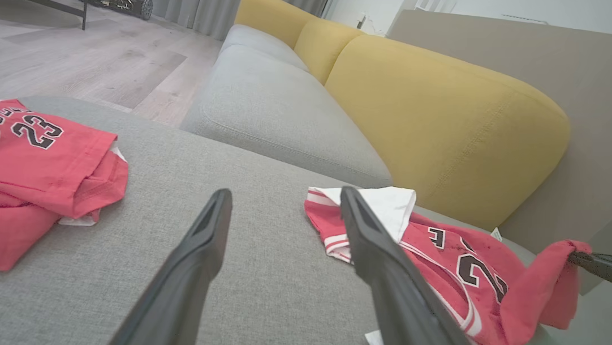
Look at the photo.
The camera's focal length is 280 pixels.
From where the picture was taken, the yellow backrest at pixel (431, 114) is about 79 cm away.
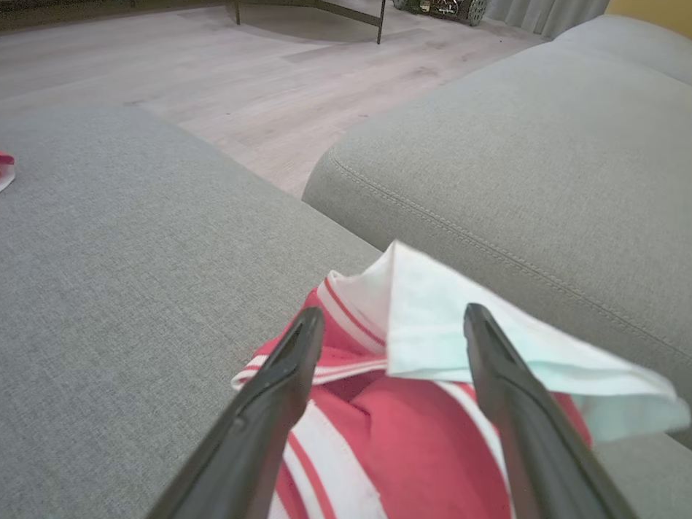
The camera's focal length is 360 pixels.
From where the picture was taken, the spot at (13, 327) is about 20 cm away.
